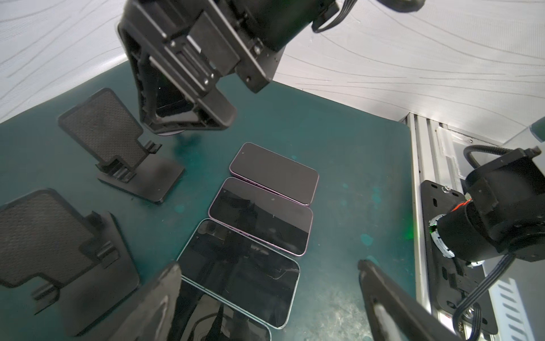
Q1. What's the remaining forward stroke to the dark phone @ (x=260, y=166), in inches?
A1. About 9.4 inches.

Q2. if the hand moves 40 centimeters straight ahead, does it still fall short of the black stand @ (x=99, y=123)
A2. No

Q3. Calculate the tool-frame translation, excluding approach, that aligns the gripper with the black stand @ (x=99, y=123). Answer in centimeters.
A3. You'd move 20.0 centimeters left and 2.5 centimeters up.

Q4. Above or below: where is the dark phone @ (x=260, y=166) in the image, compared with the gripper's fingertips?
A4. In the image, the dark phone @ (x=260, y=166) is above the gripper's fingertips.

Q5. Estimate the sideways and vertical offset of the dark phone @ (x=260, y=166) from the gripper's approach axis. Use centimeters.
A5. Move 1.2 centimeters left and 6.8 centimeters down.

